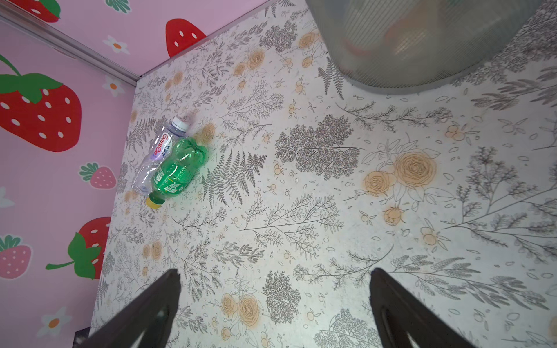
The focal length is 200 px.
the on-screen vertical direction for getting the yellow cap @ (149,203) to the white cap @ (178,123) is up
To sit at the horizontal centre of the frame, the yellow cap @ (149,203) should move right.
